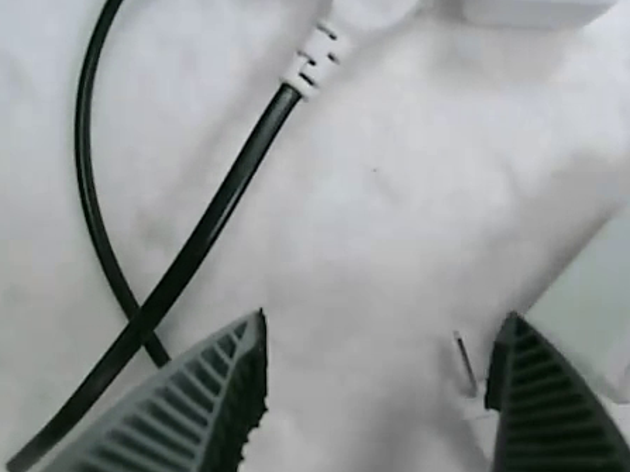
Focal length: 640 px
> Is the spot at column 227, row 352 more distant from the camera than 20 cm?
no
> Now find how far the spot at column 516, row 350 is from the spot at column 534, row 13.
6.5 cm
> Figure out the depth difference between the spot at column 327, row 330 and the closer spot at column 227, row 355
3.1 cm
